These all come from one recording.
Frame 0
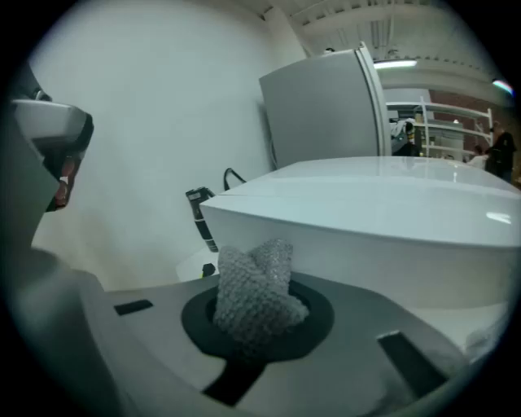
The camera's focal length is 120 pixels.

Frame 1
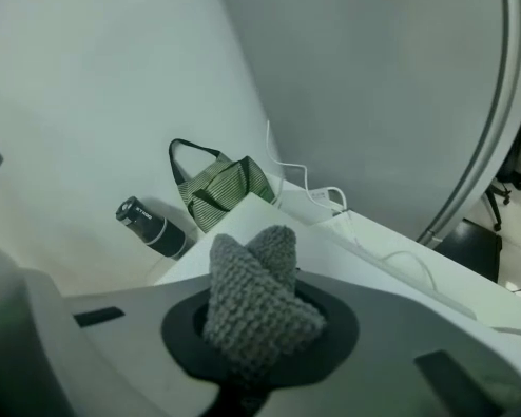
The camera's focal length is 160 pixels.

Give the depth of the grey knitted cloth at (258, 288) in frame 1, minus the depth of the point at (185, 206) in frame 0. -39.2 centimetres
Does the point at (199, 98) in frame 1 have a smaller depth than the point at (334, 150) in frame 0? yes
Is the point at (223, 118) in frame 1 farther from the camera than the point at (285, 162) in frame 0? no
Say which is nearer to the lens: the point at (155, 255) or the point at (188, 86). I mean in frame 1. the point at (188, 86)
